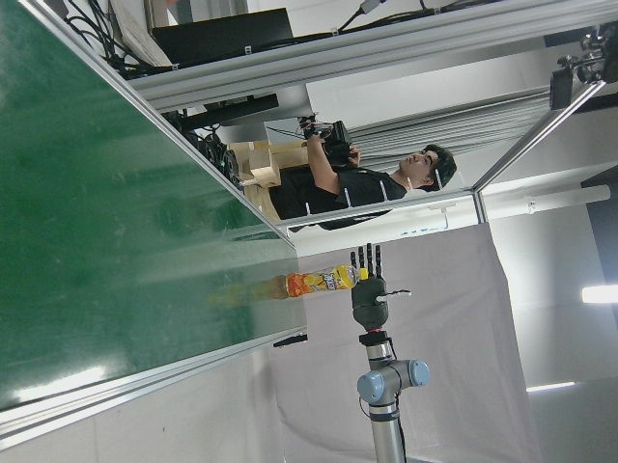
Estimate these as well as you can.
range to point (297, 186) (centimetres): 217.6
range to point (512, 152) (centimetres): 130.4
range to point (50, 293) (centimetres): 26.1
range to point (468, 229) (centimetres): 172.5
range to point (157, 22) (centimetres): 129.2
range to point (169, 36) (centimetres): 105.0
